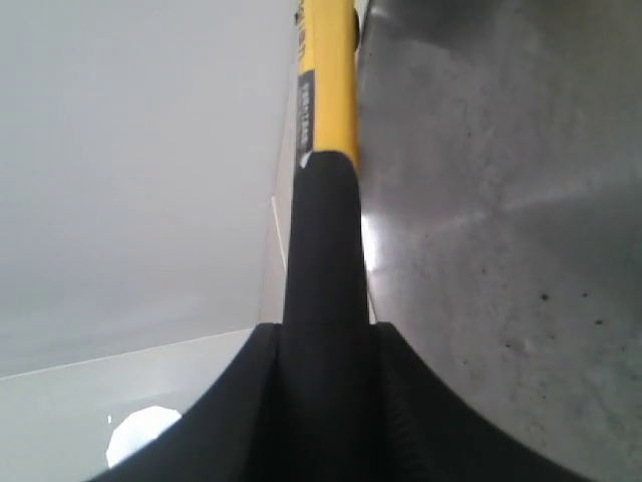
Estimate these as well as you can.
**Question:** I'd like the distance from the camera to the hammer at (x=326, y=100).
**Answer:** 11.6 centimeters

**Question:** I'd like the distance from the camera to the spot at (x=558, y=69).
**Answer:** 11.8 centimeters

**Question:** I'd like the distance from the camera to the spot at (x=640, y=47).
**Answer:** 9.4 centimeters

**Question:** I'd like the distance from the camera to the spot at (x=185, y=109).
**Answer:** 49.9 centimeters

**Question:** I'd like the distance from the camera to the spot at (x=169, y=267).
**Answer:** 96.2 centimeters

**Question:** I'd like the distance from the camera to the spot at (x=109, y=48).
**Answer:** 40.1 centimeters

